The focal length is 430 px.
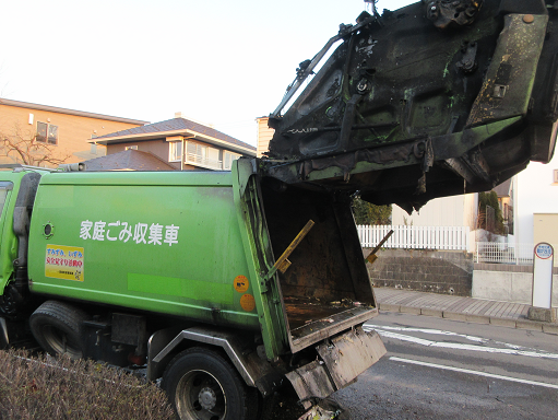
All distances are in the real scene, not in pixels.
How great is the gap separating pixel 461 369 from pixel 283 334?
388 centimetres

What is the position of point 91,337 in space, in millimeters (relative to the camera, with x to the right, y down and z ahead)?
(-1968, 1335, 4616)

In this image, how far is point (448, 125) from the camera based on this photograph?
3385 millimetres

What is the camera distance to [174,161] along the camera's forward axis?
29019 millimetres

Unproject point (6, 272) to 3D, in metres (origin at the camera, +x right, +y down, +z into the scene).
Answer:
(-3.10, 0.71, 5.03)

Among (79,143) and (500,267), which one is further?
(79,143)

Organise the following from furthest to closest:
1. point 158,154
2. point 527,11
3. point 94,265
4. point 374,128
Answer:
point 158,154
point 94,265
point 374,128
point 527,11

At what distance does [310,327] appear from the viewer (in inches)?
158

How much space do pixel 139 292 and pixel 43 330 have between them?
5.15ft

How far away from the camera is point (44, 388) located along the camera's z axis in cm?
280

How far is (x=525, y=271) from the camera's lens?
41.5 feet

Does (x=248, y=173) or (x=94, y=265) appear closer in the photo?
(x=248, y=173)

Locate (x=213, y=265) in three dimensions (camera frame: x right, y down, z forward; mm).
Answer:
(-576, 487, 3849)

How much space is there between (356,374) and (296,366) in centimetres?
72

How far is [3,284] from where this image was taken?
5004mm

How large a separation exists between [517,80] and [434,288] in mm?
11926

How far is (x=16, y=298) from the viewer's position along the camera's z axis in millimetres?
5008

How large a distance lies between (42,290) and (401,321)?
7.57 metres

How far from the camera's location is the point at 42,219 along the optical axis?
4943 millimetres

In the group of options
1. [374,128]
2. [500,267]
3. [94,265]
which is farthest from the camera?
[500,267]

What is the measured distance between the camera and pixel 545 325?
9.57m

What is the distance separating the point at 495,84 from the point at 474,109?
22cm

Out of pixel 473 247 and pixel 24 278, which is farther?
pixel 473 247
